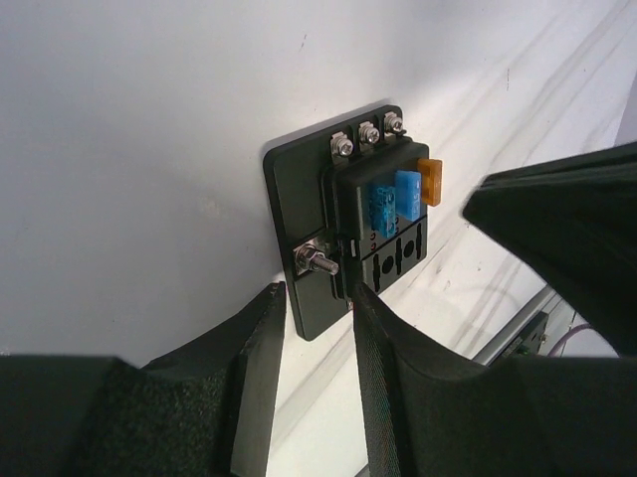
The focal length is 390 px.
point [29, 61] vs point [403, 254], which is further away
Point [403, 254].
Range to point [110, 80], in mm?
Approx. 91 mm.
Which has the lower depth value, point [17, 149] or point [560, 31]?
Point [17, 149].
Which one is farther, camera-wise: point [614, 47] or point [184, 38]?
Point [614, 47].
